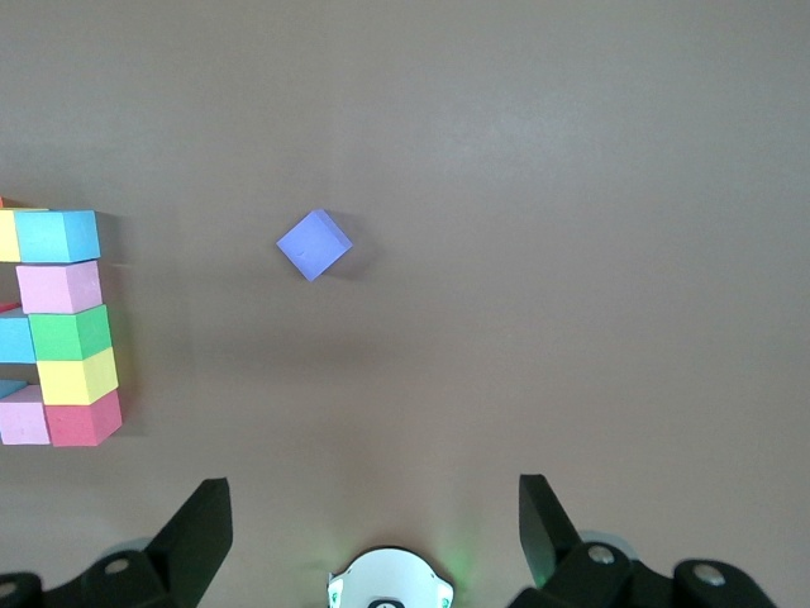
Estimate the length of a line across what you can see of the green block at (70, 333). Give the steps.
Physical size ≈ 5.8 cm
Edges: (68, 315), (74, 360)
Size in the image = √((74 - 68)² + (360 - 315)²) = 45 px
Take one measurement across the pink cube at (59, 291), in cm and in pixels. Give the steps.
Physical size ≈ 5.9 cm
Edges: (58, 265), (61, 313)
Size in the image = √((61 - 58)² + (313 - 265)²) = 48 px
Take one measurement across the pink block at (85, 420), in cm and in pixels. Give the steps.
Physical size ≈ 5.5 cm
Edges: (82, 405), (90, 445)
Size in the image = √((90 - 82)² + (445 - 405)²) = 41 px
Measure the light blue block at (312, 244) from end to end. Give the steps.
Physical size ≈ 6.7 cm
Edges: (294, 262), (336, 224)
Size in the image = √((336 - 294)² + (262 - 224)²) = 57 px
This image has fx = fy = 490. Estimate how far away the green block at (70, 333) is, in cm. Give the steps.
Depth = focal length × physical size / size in the image = 490 × 5.8 / 45 = 63.2 cm
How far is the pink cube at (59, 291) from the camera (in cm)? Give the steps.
Depth = focal length × physical size / size in the image = 490 × 5.9 / 48 = 60.2 cm
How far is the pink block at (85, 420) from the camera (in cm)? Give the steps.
Depth = focal length × physical size / size in the image = 490 × 5.5 / 41 = 65.7 cm
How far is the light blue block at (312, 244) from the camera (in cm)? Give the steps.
Depth = focal length × physical size / size in the image = 490 × 6.7 / 57 = 57.6 cm
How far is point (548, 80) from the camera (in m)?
0.577
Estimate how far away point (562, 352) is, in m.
0.654
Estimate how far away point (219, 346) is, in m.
0.666
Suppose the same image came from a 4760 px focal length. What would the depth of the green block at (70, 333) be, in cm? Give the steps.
Depth = focal length × physical size / size in the image = 4760 × 5.8 / 45 = 613.5 cm
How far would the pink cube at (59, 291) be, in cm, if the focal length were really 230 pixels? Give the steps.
Depth = focal length × physical size / size in the image = 230 × 5.9 / 48 = 28.3 cm
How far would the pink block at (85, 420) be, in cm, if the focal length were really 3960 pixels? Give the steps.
Depth = focal length × physical size / size in the image = 3960 × 5.5 / 41 = 531.2 cm
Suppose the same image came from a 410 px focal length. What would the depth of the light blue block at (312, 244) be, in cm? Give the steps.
Depth = focal length × physical size / size in the image = 410 × 6.7 / 57 = 48.2 cm
